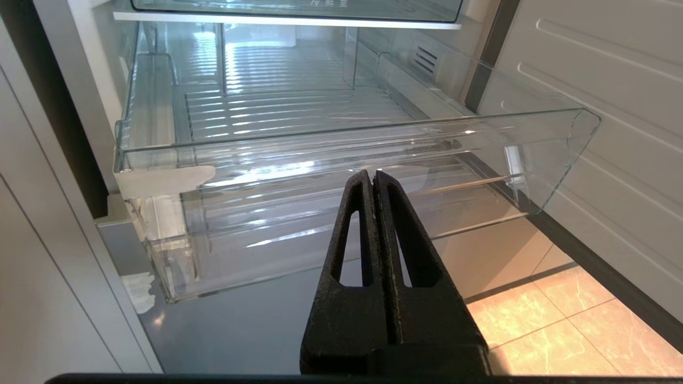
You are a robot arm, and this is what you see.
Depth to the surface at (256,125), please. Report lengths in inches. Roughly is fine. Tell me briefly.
Roughly 20 in.
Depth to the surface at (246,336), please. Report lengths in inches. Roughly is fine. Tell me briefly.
Roughly 27 in.
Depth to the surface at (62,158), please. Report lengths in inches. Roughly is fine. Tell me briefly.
Roughly 17 in.
